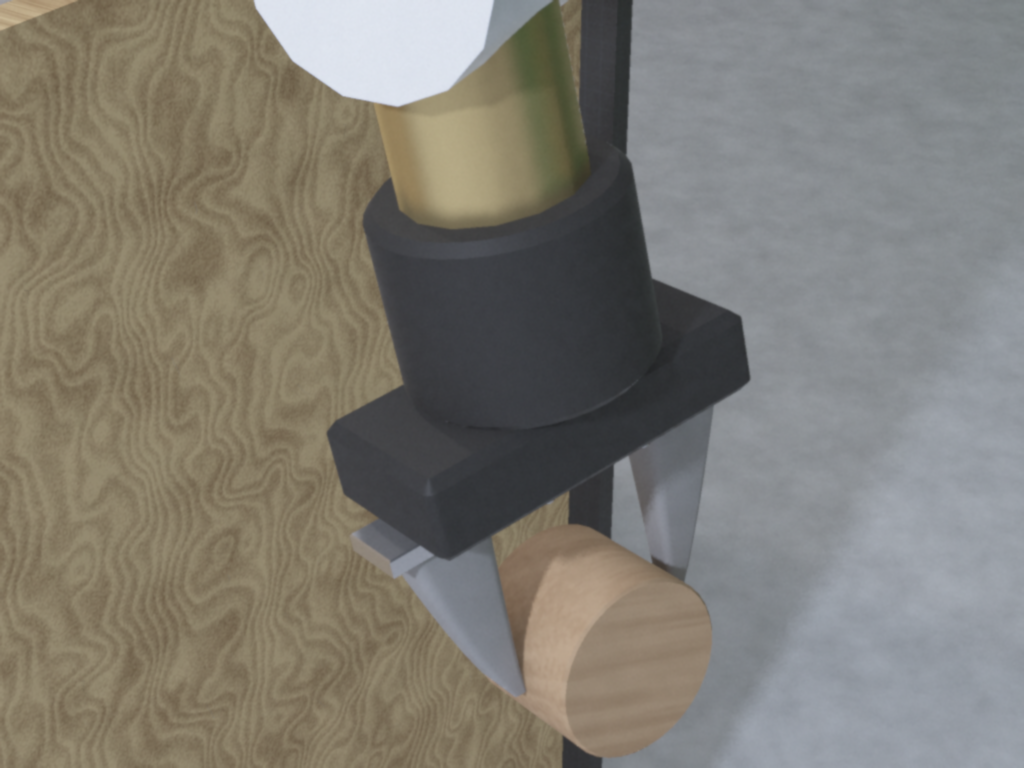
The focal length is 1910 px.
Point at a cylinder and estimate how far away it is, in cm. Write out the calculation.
Location: (603, 639)
Endpoints: (544, 721), (640, 557)
Size in the image = √((640 - 544)² + (721 - 557)²) = 190 px
Actual size ≈ 5.5 cm
Distance = focal length × actual size / size in the image = 1910 × 5.5 / 190 = 55.3 cm
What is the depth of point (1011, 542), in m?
2.026
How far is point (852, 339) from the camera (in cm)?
239.3
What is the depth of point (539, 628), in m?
0.549
